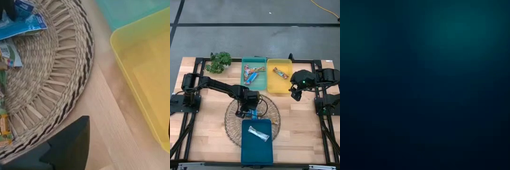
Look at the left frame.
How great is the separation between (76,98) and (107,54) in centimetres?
9.3

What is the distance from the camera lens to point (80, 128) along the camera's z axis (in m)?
0.08

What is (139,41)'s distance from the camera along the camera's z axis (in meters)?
0.31

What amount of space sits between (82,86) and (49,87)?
0.184 ft

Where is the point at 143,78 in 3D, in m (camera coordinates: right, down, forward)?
(0.098, -0.010, 0.314)

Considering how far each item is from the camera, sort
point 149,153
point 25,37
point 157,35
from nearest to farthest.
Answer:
point 149,153
point 157,35
point 25,37

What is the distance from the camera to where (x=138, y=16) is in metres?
0.34

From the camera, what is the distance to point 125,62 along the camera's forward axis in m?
0.33

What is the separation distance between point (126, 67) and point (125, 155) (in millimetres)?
142

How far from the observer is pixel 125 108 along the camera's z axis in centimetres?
30.7

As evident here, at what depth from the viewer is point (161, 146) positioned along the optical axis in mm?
273

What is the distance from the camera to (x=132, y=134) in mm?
294

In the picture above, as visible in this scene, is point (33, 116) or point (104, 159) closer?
point (104, 159)

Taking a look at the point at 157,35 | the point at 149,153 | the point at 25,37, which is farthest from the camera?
the point at 25,37

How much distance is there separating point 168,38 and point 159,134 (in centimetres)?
16.5

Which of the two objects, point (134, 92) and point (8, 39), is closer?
point (134, 92)

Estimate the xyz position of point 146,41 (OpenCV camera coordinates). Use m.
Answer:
(0.103, -0.073, 0.317)

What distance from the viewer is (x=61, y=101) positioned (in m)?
0.32

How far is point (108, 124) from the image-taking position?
305mm

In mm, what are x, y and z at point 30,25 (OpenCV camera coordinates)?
(-86, -96, 333)

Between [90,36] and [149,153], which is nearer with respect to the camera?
[149,153]

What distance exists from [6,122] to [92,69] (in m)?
0.16

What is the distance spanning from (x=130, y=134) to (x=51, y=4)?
27.0 cm
